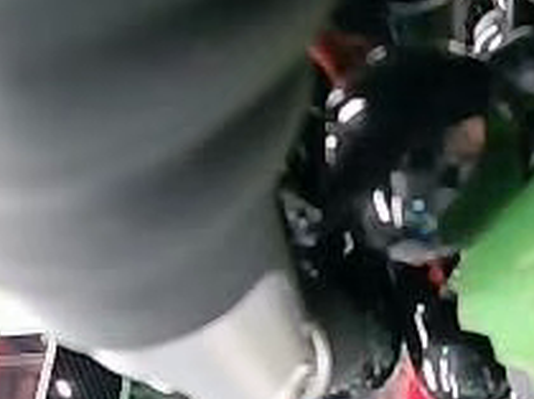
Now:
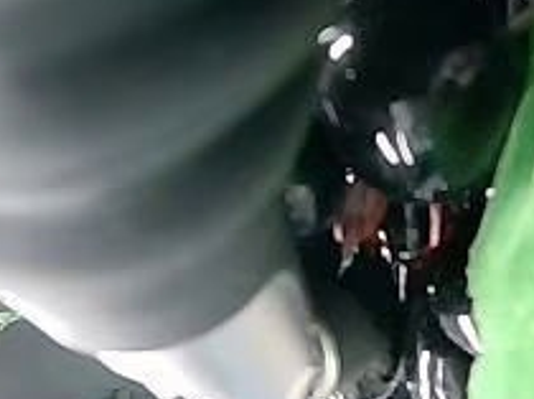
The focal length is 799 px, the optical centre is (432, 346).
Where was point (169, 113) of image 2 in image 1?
on the gripper
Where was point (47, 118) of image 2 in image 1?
on the gripper
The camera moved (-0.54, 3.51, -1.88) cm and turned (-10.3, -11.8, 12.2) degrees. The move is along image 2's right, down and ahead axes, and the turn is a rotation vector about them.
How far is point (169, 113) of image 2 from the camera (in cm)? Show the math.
Same point in image 1: it moves with the camera, so can't triangulate
Depth by eye ≈ 6.2 cm
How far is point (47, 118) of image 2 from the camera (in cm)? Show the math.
Same point in image 1: it moves with the camera, so can't triangulate
Depth by eye ≈ 5.8 cm
